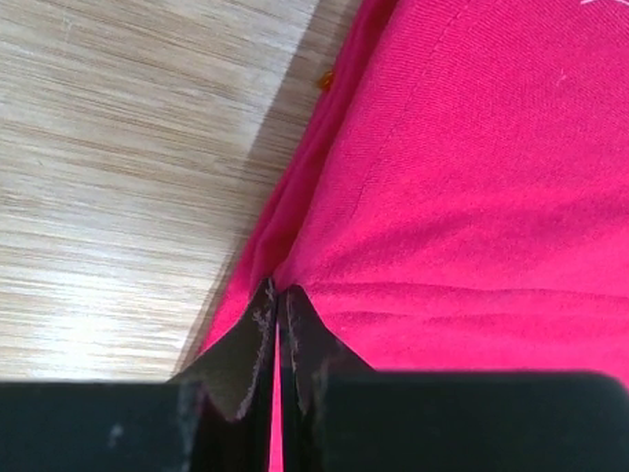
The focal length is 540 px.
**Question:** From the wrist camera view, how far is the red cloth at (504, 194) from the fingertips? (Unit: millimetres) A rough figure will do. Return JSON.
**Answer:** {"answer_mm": 72}

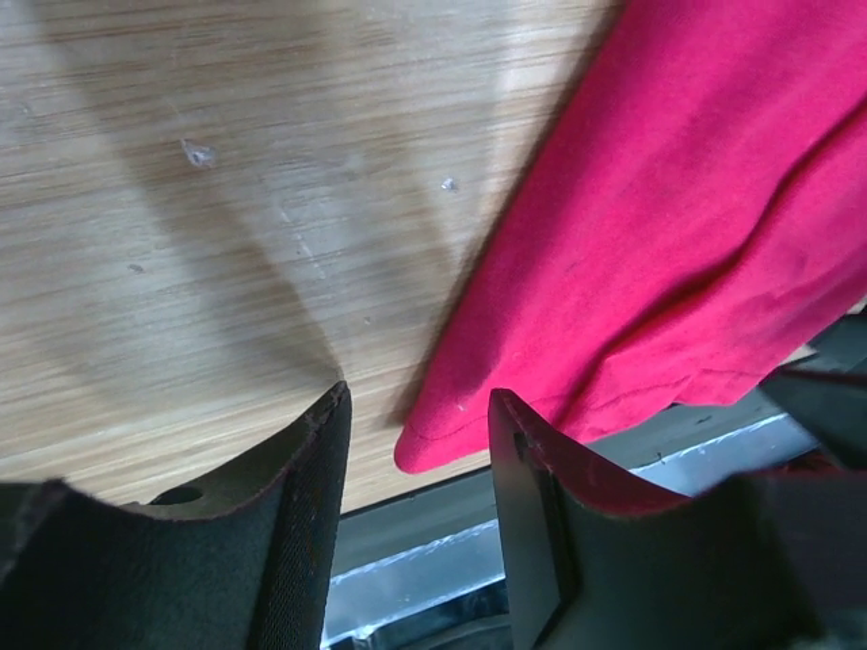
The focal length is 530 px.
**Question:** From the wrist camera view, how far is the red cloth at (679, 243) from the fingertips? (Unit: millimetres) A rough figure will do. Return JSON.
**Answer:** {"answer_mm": 81}

